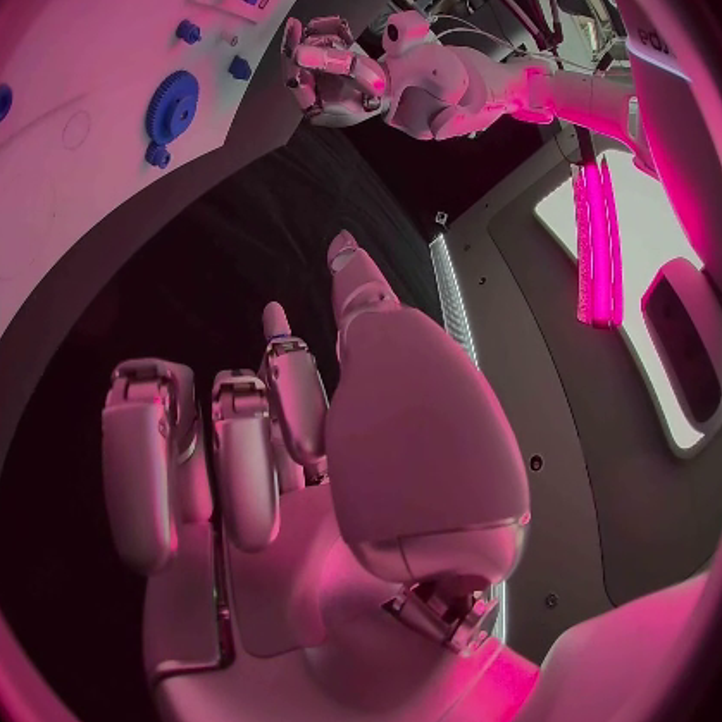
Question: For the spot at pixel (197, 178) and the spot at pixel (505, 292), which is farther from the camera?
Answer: The spot at pixel (505, 292)

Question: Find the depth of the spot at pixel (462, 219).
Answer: About 2.36 meters

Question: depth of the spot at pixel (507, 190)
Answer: About 2.04 meters

